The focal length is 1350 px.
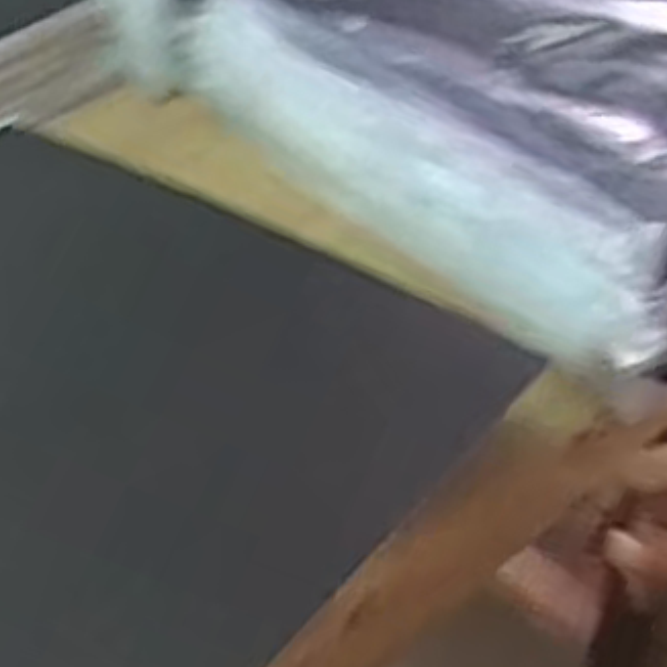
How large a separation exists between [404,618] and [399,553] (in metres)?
0.03

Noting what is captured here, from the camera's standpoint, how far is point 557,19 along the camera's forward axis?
0.77 metres

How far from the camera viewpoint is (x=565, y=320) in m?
0.63

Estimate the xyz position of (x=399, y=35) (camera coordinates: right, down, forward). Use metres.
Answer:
(0.039, -0.174, 0.778)

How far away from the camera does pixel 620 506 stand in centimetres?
61.8

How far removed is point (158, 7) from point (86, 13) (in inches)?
2.04

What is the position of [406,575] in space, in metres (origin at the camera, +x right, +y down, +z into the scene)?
(0.033, 0.108, 0.618)

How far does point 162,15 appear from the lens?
35.43 inches

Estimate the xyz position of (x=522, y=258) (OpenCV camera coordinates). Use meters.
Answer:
(0.094, -0.037, 0.664)

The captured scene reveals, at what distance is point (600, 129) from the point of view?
2.174ft

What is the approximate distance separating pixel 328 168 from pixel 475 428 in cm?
22.2

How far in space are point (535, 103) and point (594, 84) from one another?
0.05 meters

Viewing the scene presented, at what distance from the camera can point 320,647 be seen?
1.997 feet

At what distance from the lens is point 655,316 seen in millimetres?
628

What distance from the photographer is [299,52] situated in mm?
785

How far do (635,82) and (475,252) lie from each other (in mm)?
133

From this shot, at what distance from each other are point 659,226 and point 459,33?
22.2 cm

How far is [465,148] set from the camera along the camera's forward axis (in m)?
0.71
